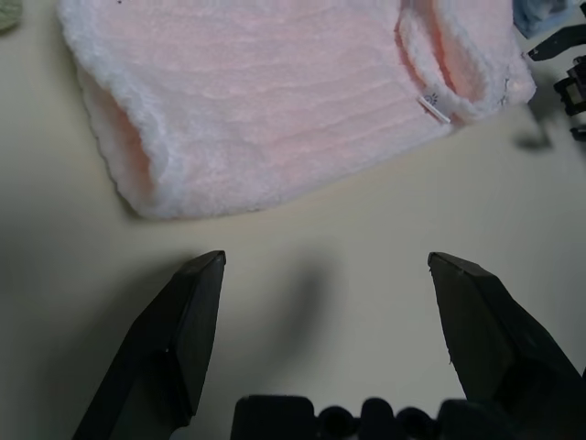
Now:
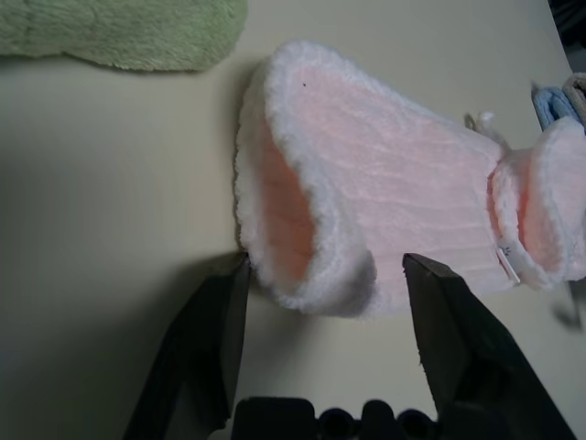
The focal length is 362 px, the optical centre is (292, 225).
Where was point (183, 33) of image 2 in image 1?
out of view
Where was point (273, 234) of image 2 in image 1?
[129, 156]
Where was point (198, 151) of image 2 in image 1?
[40, 107]
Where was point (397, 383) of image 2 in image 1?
[341, 253]
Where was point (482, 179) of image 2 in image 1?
[384, 33]
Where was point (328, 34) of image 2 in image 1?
out of view
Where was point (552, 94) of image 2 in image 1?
out of view
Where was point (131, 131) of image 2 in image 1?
out of view
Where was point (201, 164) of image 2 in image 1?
[49, 118]
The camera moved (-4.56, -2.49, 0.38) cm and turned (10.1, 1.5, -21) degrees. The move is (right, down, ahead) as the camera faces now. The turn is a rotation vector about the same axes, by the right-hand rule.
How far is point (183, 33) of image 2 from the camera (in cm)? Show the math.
Same point in image 1: out of view, so can't triangulate
Depth by eye ≈ 11.6 cm
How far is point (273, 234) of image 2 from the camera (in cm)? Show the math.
Same point in image 1: (129, 156)
Lens distortion: small
Corrected for the turn = (129, 156) rotated by (-10.1, -1.5, 21) degrees = (147, 165)
Disparity in x = 147 - 273 = -126 px
Pixels from centre = 147 - 292 = -145 px
Depth = (focal length * move right - pixels from centre * move ahead) / disparity = (362 * (-4.56) - (-145) * 0.38) / (-126) = (-1650.72 - (-55.1)) / (-126) = -1595.62 / (-126) = 12.7 cm
